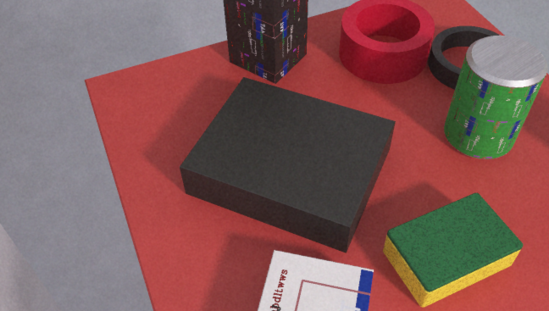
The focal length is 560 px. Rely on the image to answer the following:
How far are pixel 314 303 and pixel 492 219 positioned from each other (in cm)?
18.2

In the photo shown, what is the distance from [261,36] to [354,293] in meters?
0.315

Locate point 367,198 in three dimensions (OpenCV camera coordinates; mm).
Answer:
(90, 42, 546)

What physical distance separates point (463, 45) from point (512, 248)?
1.047ft

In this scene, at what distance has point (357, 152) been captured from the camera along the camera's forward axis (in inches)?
21.38

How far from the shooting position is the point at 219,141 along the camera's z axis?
0.556 meters

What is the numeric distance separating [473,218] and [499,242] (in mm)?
31

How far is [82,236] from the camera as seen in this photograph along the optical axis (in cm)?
151.5

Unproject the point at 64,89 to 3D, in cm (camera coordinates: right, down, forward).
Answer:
(-71.0, -22.4, 189.4)

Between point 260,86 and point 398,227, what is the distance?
0.706ft

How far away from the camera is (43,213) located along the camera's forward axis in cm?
156.4

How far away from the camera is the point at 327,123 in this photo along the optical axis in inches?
22.41

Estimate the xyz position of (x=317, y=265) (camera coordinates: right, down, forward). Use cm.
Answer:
(3.6, 9.2, 47.0)

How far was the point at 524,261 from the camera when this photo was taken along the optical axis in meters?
0.514

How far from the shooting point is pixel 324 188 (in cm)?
51.6

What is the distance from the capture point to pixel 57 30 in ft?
6.903

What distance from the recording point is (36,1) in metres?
2.232
